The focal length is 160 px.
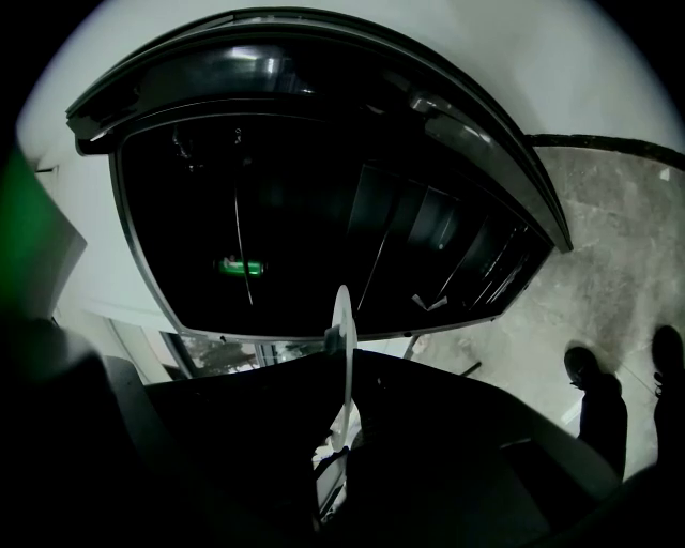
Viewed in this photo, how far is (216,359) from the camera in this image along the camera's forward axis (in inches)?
39.54

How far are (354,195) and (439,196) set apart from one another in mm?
294

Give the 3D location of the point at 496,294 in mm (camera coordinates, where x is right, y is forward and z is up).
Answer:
(552, 479, -86)

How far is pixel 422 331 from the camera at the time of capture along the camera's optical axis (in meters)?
0.361

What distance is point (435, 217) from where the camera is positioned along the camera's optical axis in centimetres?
50.7

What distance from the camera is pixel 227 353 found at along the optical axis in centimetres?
102.0

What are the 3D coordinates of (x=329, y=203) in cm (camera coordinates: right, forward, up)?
(-4.9, 38.7, 17.1)

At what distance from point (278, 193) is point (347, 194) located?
0.546 feet

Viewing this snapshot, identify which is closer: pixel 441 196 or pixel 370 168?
pixel 370 168

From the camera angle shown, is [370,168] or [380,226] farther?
[380,226]

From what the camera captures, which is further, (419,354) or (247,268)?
(419,354)

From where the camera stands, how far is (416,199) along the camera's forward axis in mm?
446

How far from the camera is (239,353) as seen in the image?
105.0 cm

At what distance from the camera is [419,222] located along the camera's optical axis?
1.654 ft

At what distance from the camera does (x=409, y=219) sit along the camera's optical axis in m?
0.480

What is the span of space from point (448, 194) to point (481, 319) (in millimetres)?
431

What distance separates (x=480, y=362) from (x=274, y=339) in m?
0.861
